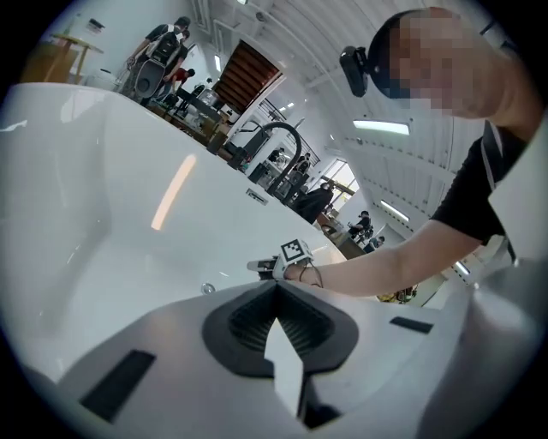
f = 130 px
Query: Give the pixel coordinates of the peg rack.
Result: peg rack not visible
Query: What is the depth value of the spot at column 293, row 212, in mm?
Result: 698 mm
